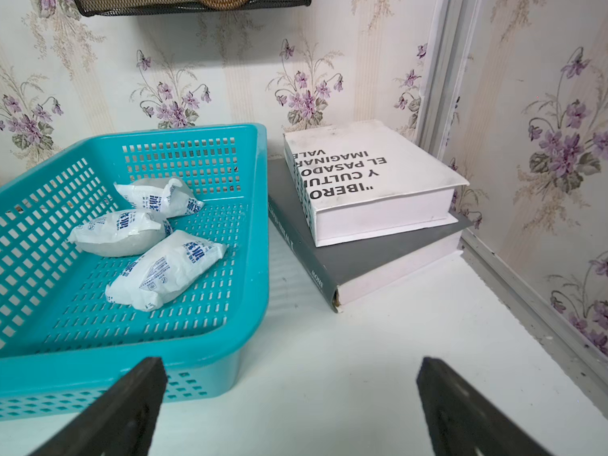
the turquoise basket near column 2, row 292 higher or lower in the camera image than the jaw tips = Higher.
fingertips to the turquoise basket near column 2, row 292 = 28.7 cm.
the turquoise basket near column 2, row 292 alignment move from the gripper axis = Left 25.1 cm, then down 7.2 cm.
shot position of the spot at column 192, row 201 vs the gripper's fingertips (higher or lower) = Higher.
